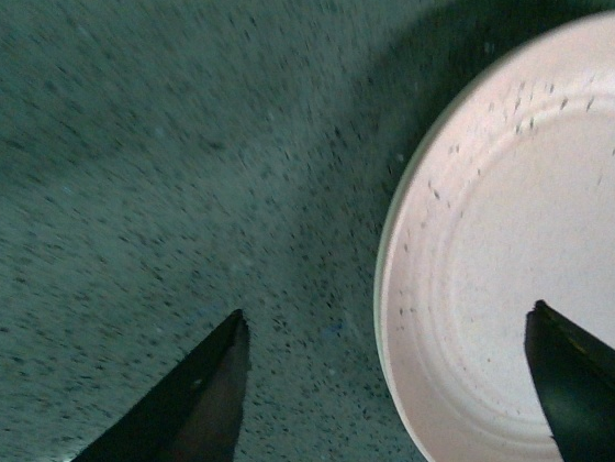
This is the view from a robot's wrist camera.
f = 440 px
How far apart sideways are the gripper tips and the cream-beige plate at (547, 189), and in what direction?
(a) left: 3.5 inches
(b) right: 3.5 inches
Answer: b
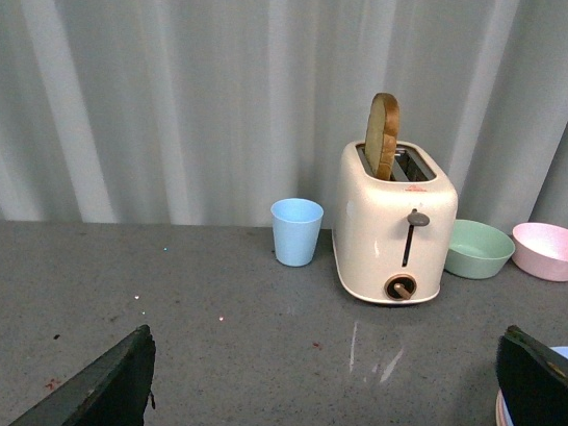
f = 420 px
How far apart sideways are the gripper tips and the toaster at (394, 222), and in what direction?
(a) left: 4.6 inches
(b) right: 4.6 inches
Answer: b
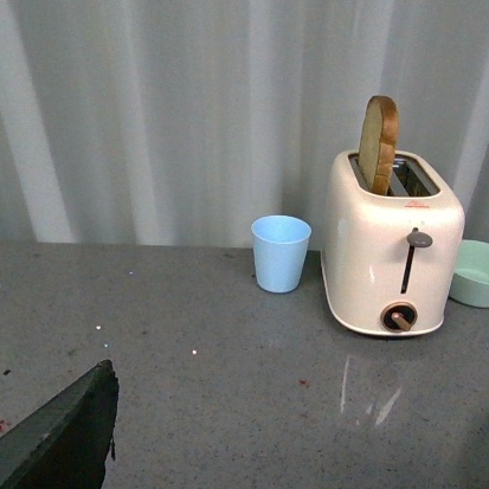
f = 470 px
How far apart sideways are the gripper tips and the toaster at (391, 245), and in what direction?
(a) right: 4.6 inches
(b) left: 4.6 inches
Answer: a
